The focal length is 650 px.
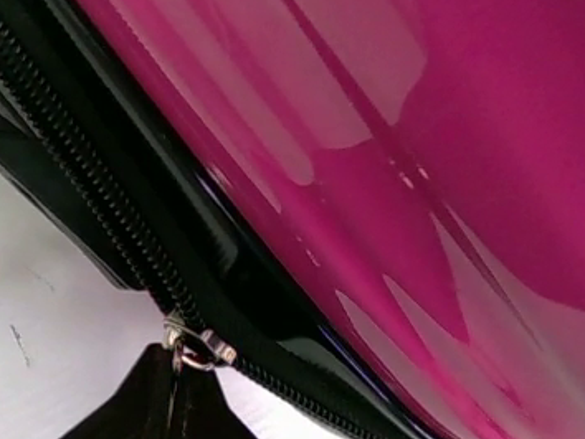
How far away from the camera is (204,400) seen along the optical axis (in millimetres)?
106

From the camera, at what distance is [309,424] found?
0.885ft

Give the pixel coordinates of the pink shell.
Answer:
(470, 154)

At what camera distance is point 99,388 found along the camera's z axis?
0.754 ft

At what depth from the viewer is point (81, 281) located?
0.753 feet

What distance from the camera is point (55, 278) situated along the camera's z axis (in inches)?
8.86

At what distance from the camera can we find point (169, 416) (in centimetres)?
9.6

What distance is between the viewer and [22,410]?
216 millimetres

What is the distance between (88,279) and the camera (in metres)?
0.230
